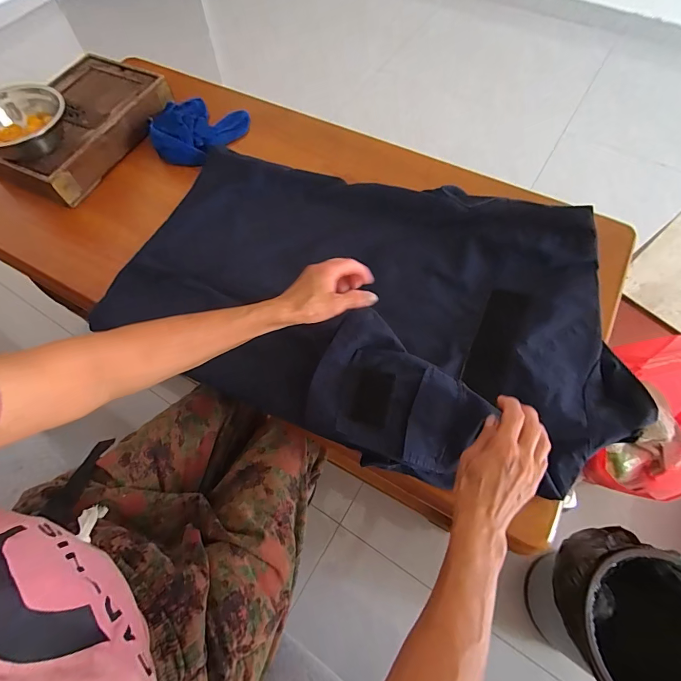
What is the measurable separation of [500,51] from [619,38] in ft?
1.571

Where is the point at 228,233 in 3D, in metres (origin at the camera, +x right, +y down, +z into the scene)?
(-0.194, -0.185, 0.627)

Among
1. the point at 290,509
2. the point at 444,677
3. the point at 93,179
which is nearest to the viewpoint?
the point at 444,677

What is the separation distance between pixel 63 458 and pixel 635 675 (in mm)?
961

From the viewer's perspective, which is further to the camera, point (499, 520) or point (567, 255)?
point (567, 255)

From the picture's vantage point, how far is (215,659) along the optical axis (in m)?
0.358

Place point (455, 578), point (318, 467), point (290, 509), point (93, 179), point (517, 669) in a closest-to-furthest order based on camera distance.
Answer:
point (455, 578)
point (290, 509)
point (318, 467)
point (93, 179)
point (517, 669)

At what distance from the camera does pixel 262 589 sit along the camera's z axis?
1.345 feet

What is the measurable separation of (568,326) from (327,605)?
86.9 centimetres

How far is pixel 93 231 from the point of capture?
66.4 centimetres

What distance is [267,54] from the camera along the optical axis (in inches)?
76.66

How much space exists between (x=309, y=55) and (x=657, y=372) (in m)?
1.996

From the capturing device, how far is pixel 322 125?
768 millimetres

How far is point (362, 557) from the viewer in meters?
1.041

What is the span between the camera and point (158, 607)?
336 millimetres

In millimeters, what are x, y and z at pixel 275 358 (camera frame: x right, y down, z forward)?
(-93, 26, 516)

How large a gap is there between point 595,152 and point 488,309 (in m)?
1.134

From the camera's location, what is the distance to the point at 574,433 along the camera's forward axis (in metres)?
0.461

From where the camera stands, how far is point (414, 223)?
0.611 m

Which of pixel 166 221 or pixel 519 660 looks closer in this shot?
pixel 166 221

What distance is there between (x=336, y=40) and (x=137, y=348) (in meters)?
2.049

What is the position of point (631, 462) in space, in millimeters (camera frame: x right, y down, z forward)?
(488, 205, 638)

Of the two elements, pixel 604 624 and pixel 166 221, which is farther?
pixel 604 624
